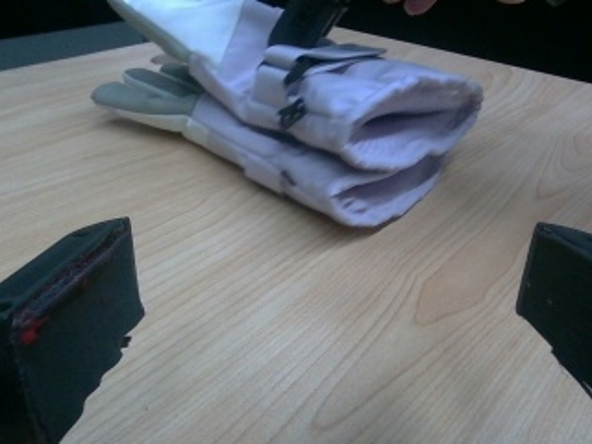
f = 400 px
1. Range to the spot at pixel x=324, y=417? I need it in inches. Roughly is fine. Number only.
5
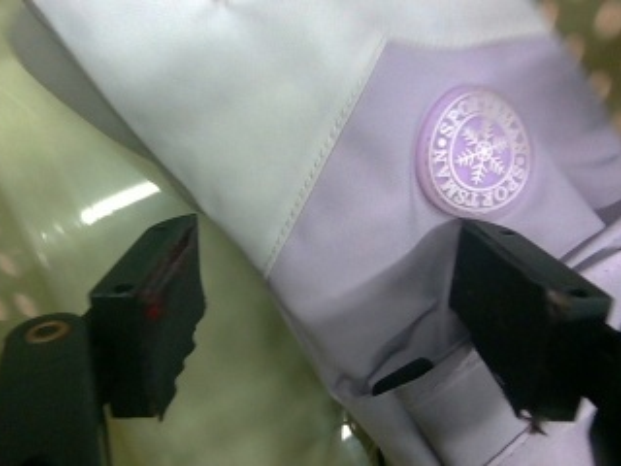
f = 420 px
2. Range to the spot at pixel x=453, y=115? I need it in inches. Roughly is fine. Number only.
3
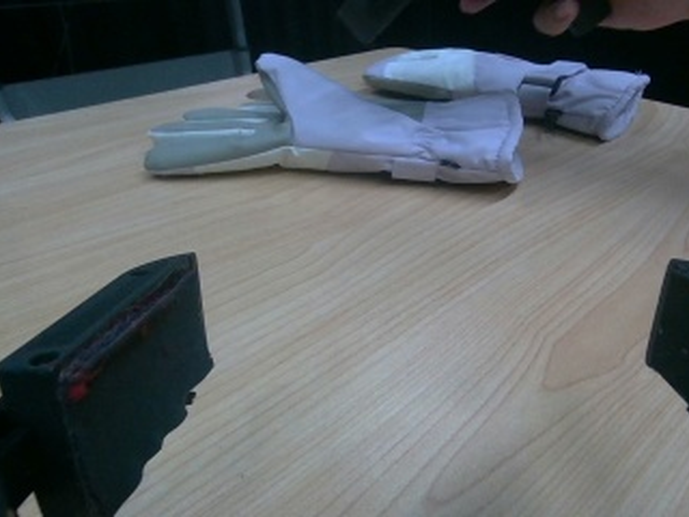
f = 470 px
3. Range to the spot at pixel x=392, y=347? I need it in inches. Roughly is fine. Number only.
7
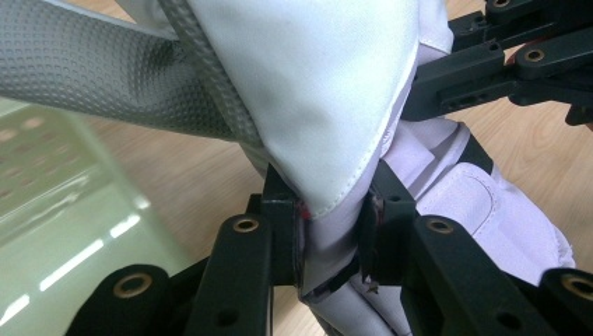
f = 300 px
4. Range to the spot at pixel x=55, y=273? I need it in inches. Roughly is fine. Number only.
8
